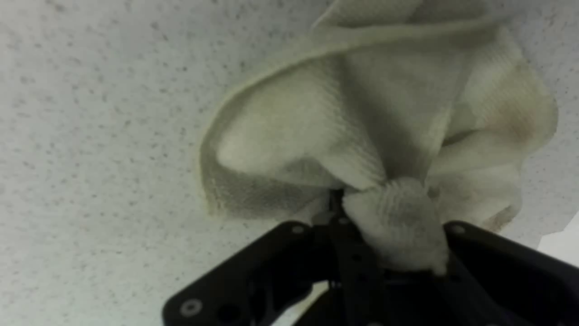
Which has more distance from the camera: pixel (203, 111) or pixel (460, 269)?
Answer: Pixel (203, 111)
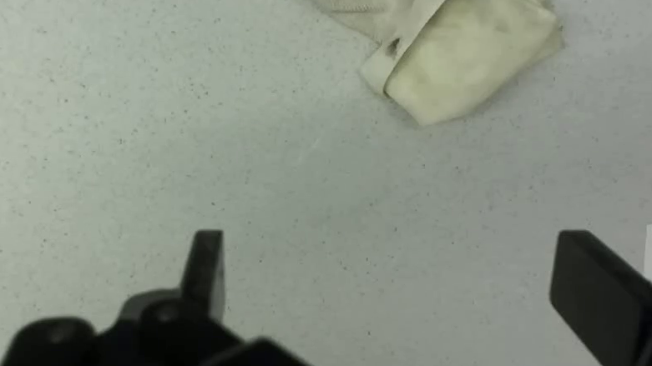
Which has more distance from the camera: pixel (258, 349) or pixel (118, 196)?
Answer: Pixel (118, 196)
